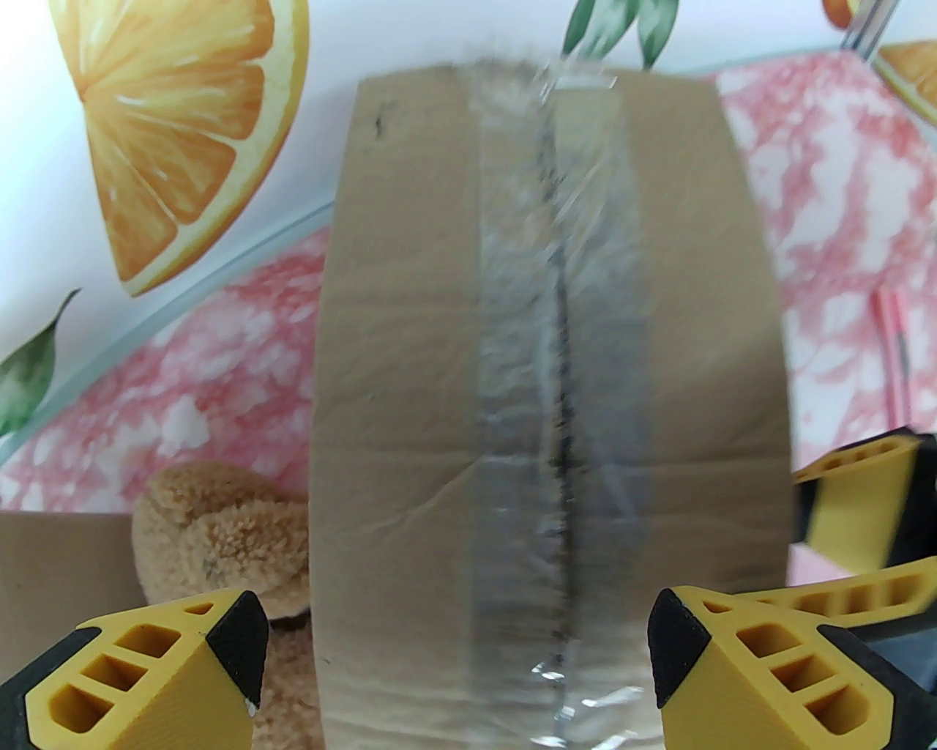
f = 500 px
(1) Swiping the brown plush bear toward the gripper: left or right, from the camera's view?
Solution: right
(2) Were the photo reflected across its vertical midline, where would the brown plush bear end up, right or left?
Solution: right
